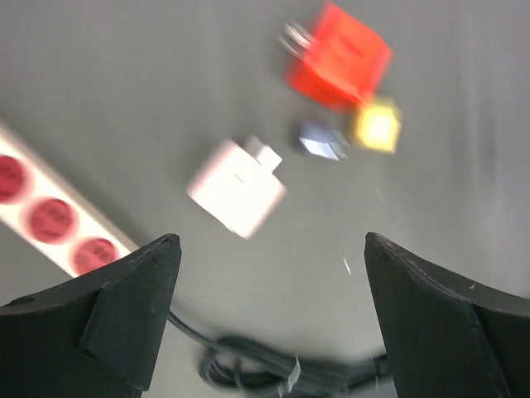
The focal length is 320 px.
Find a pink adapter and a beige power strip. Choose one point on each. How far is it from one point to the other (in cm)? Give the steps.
Pink adapter: pixel (238, 186), depth: about 26.5 cm
Beige power strip: pixel (50, 220), depth: about 25.3 cm
Difference across the image: about 15.0 cm
Depth difference = 26.5 - 25.3 = 1.2 cm
Total distance = sqrt(difference across the image^2 + depth difference^2) = sqrt(15.0^2 + 1.2^2) = 15.0 cm
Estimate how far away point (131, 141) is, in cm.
29.2
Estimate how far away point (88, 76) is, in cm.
27.7
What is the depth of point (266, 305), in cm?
34.6
